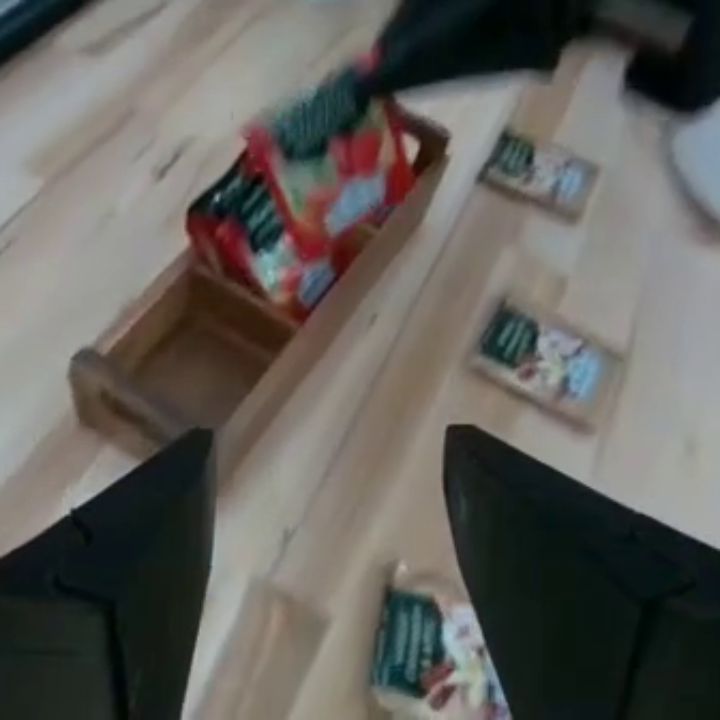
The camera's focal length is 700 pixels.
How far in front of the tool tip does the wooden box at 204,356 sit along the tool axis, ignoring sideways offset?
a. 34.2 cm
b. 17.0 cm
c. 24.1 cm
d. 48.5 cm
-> c. 24.1 cm
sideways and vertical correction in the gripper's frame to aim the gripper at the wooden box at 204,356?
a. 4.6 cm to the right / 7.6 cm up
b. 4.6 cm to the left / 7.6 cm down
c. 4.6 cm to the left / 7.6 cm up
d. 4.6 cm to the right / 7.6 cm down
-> b. 4.6 cm to the left / 7.6 cm down
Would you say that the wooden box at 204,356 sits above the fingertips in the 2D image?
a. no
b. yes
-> b. yes
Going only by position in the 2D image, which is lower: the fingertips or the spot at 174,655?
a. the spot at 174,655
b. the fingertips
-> a. the spot at 174,655
